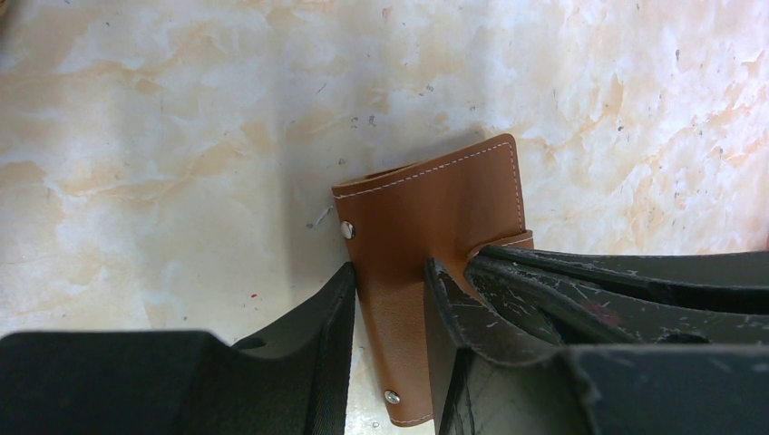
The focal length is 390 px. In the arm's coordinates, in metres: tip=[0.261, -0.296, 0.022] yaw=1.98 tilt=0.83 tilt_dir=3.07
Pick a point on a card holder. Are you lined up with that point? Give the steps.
Card holder: at (435, 208)
Where the gripper would land if lowered vertically: (390, 268)
Error right in the image ≈ 0.016 m
Error up in the image ≈ 0.022 m
Image right, in the arm's axes = (cos(yaw), sin(yaw)) = (cos(1.98), sin(1.98)) = (-0.398, 0.917)
Image up, in the arm's axes = (-sin(yaw), cos(yaw)) = (-0.917, -0.398)
Move = error right × image right + error up × image up = 0.016 × (-0.398, 0.917) + 0.022 × (-0.917, -0.398) = (-0.027, 0.006) m
Goal = tip + move = (0.261, -0.296) + (-0.027, 0.006) = (0.234, -0.290) m
Length of the move = √((-0.027)² + 0.006²) = 0.028 m
Lined up (within 0.02 m)? 0.028 ≥ 0.02, so no
